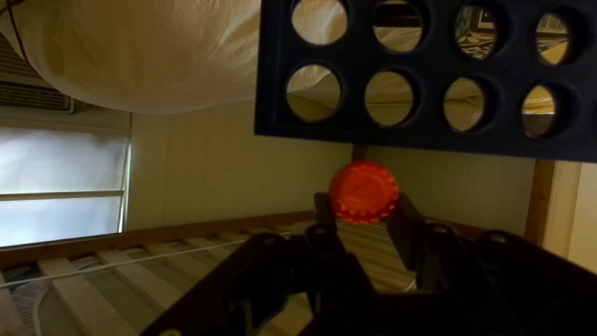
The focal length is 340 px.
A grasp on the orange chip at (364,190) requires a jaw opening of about 3.3 centimeters.
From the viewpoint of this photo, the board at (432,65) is 14.6 centimeters away.
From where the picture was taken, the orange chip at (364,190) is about 16.0 centimeters away.
